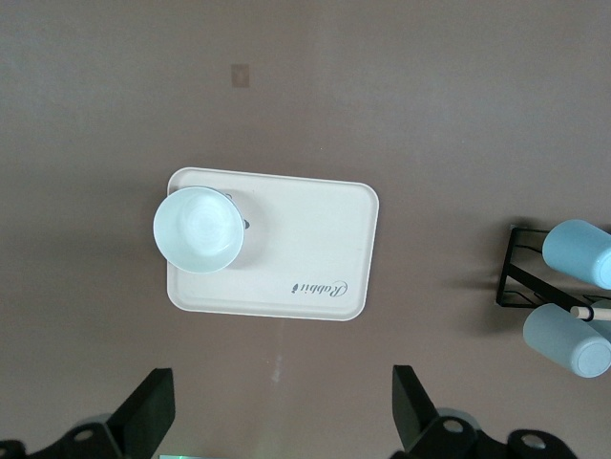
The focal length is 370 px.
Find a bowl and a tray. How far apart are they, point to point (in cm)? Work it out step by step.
Bowl: pixel (199, 230), depth ≈ 53.3 cm
Tray: pixel (305, 240), depth ≈ 56.3 cm
Offset in the image plane ≈ 15.4 cm
Depth offset = 56.3 − 53.3 = 3.0 cm
Distance = √(offset in the image plane² + depth offset²) = √(15.4² + 3.0²) = 15.7 cm
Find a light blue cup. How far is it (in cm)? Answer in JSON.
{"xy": [578, 251], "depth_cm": 45.7}
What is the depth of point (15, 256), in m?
0.55
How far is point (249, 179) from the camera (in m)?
0.54
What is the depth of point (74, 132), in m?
0.51
